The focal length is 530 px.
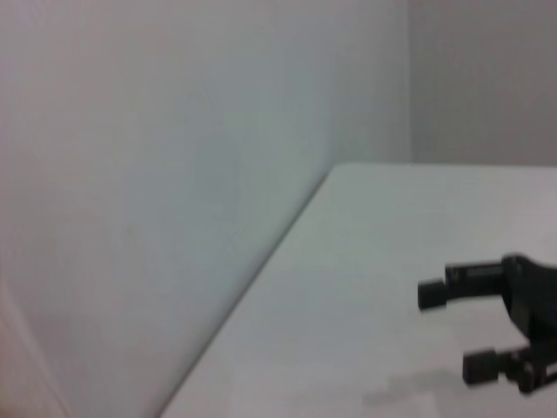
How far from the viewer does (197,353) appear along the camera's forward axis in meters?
0.525

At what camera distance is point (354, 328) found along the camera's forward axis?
0.513m

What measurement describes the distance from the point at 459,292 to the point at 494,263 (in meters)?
0.034

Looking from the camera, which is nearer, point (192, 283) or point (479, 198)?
point (192, 283)

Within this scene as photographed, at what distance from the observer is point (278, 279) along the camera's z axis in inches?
23.43

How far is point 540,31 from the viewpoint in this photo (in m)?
1.006

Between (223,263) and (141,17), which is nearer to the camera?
(141,17)

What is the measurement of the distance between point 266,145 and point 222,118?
10.3cm

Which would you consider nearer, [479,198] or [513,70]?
[479,198]

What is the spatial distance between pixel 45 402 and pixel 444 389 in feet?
0.997

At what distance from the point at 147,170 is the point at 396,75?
756 millimetres

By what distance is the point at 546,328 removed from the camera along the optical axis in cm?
33.0

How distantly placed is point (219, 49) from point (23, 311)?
11.88 inches

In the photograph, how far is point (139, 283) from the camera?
1.437 ft

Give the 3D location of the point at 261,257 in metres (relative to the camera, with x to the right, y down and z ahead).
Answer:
(-0.013, 0.055, 0.634)

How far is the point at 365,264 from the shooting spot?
1.963 feet

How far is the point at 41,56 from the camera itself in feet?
1.089

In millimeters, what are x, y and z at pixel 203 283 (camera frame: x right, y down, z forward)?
(-69, 71, 525)

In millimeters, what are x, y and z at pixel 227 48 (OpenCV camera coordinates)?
(-45, -162, 528)

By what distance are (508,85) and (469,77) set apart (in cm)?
7.7

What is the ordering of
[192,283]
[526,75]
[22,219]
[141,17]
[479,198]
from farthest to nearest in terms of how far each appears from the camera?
[526,75]
[479,198]
[192,283]
[141,17]
[22,219]

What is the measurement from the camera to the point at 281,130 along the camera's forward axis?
65.1 cm

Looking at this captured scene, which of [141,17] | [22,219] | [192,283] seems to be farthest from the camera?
[192,283]
